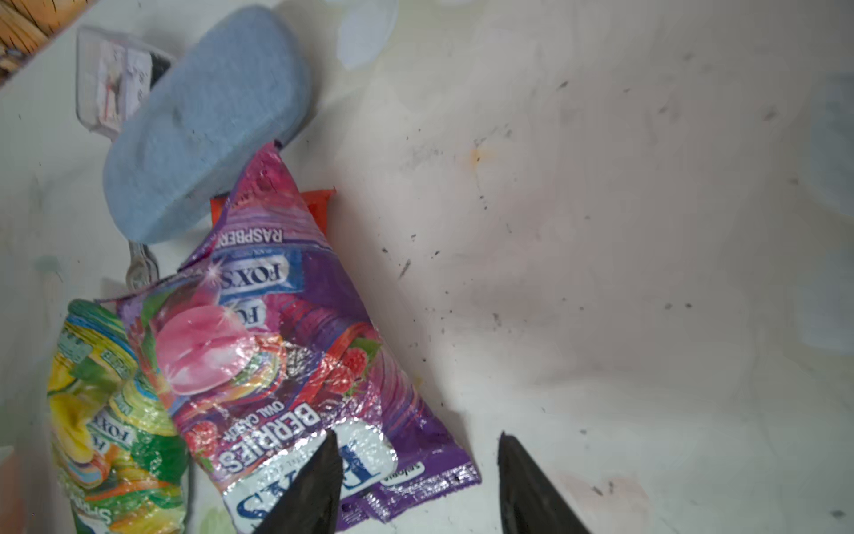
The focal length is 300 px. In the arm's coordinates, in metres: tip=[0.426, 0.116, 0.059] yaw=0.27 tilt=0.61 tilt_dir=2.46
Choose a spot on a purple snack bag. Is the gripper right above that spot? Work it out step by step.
Purple snack bag: at (268, 364)
Spot straight below the gripper: (454, 400)
Gap right in the picture ~ -0.068 m
Gap up in the picture ~ 0.020 m
Picture right, in the arm's axes = (cos(yaw), sin(yaw)) = (cos(0.27), sin(0.27)) = (0.964, 0.267)
Picture up, in the arm's axes = (-sin(yaw), cos(yaw)) = (-0.267, 0.964)
Move = gap right * picture right + gap up * picture up = -0.068 * (0.964, 0.267) + 0.020 * (-0.267, 0.964) = (-0.071, 0.001) m
Goal = tip + move = (0.426, 0.116) + (-0.071, 0.001) = (0.355, 0.117) m
Distance to move = sqrt((-0.071)**2 + 0.001**2) = 0.071 m
Lined up (within 0.02 m)? 0.071 >= 0.02, so no
